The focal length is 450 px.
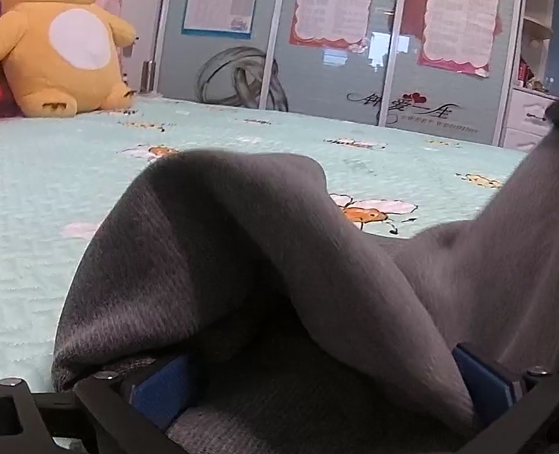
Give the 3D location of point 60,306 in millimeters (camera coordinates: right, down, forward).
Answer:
(-122, 42, 222)

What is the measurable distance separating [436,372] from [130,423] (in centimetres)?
7.9

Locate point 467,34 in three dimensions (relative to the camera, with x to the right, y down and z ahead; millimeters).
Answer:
(1004, -1071, 2118)

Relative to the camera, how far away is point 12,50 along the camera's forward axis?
0.924 metres

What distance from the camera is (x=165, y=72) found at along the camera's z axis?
95.80 inches

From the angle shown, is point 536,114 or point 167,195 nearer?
point 167,195

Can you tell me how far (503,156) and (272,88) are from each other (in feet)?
4.817

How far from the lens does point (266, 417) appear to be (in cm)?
12.7

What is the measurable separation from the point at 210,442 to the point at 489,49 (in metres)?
2.540

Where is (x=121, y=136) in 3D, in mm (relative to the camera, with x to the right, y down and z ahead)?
(-283, -160, 742)

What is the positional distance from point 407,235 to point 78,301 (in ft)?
1.096

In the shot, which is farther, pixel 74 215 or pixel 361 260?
pixel 74 215

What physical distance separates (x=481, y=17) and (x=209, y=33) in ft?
5.000

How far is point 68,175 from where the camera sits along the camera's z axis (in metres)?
0.479

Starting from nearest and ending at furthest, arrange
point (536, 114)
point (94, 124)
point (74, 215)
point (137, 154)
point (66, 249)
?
point (66, 249)
point (74, 215)
point (137, 154)
point (94, 124)
point (536, 114)

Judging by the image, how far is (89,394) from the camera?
88mm

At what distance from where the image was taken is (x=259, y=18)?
2.282 m

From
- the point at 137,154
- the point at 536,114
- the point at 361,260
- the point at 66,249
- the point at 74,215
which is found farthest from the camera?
the point at 536,114

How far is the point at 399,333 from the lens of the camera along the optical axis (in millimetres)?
113

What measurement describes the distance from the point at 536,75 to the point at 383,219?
252.3cm

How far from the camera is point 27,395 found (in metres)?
0.082

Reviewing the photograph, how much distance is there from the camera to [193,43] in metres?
2.366

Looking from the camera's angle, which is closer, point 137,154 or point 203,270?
point 203,270
